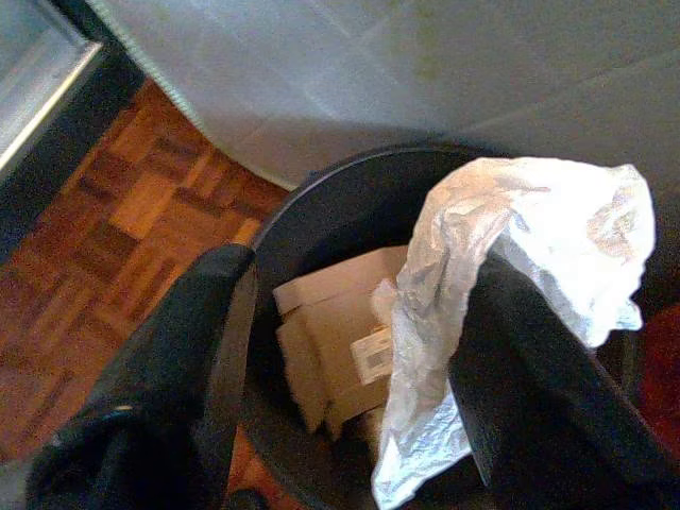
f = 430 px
Query: Pick the farther one: the spot at (349, 346) or the spot at (133, 211). Use a full sentence.
Result: In this photo, of the spot at (349, 346) and the spot at (133, 211), the more distant one is the spot at (133, 211).
Query: How far off is the spot at (349, 346) from the spot at (133, 211)? Use a full sentence.
Result: The actual distance between the spot at (133, 211) and the spot at (349, 346) is close to 58.2 centimeters.
Query: How far away from the viewer does the spot at (57, 90) sit? Use a full sentence.
Result: From where the picture was taken, the spot at (57, 90) is about 84.0 centimeters away.
Query: What's the depth to the spot at (456, 244)? Use a full sentence.
Result: In camera coordinates, the spot at (456, 244) has a depth of 7.7 centimeters.
Query: In this picture, how far from the camera is the spot at (465, 352)? Use a full sentence.
Result: The camera sees the spot at (465, 352) at a depth of 7.6 centimeters.
Query: Which is closer to where the photo was taken from, the spot at (548, 58) or the spot at (330, 203)? Use a full sentence.
Result: When the spot at (548, 58) and the spot at (330, 203) are compared by distance to the camera, the closer is the spot at (548, 58).
